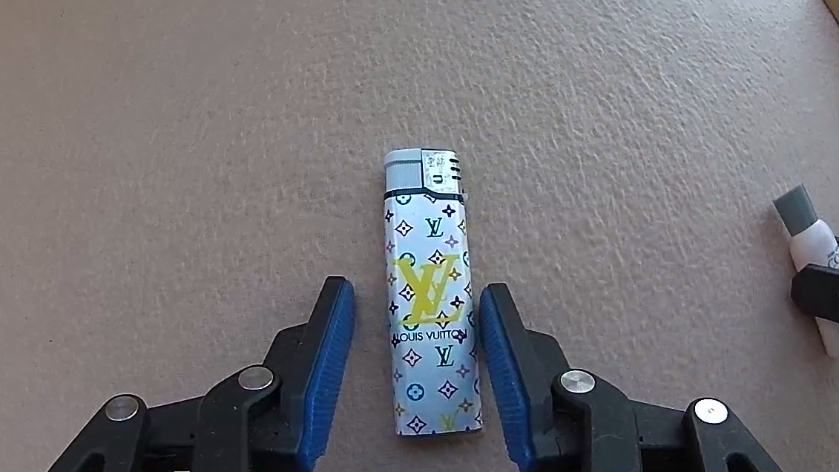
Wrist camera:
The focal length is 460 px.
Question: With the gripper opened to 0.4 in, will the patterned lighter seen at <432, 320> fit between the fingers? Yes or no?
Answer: no

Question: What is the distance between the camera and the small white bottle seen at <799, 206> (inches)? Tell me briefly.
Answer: About 4.9 in from the camera.

